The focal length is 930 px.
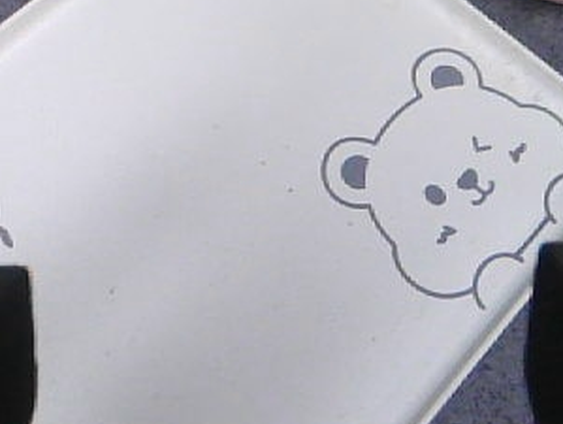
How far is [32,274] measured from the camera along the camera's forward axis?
419 millimetres

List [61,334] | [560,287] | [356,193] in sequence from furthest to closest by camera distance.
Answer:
[356,193] → [61,334] → [560,287]

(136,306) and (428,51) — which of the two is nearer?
(136,306)

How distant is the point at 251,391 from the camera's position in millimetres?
411

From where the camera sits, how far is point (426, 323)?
425mm

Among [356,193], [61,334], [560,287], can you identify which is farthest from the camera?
[356,193]

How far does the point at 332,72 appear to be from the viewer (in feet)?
1.51

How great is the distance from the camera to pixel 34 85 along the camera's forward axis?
444 millimetres

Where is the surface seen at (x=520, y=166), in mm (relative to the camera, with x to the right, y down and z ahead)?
(115, -22, 452)

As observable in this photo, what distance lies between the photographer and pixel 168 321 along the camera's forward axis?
0.42 m

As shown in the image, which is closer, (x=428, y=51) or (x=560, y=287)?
(x=560, y=287)

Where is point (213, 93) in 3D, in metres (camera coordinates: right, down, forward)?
(-0.033, -0.057, 0.451)

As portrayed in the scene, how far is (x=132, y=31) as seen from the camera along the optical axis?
17.97 inches

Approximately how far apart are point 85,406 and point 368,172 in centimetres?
16.3

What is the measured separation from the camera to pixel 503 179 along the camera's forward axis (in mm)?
449

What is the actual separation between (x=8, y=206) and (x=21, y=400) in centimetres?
32.4

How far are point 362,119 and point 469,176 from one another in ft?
0.19

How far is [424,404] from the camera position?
41.4cm

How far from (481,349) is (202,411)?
12.2 centimetres

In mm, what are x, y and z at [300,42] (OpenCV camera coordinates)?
(10, -85, 463)

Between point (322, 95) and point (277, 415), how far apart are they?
0.495 feet

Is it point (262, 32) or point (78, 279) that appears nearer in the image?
point (78, 279)

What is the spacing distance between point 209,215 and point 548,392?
322 millimetres
